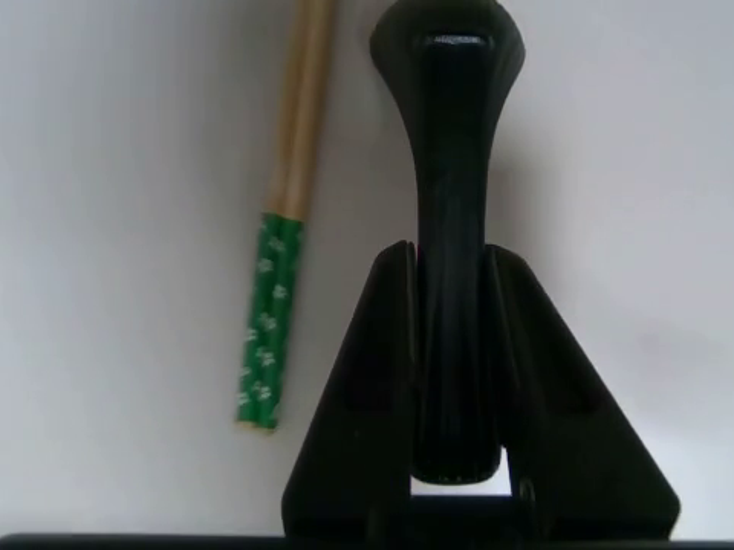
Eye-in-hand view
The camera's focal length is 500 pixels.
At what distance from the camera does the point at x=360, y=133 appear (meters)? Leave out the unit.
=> 0.175
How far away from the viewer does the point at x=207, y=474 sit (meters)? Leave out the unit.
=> 0.196
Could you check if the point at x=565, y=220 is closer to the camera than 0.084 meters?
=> no
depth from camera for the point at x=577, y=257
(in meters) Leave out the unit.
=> 0.182
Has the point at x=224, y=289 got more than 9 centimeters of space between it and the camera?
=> yes
